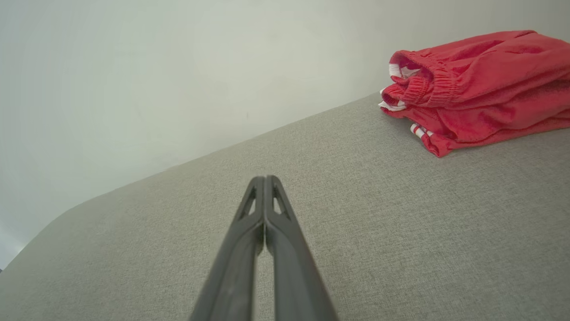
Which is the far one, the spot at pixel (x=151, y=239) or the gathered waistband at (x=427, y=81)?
The spot at pixel (x=151, y=239).

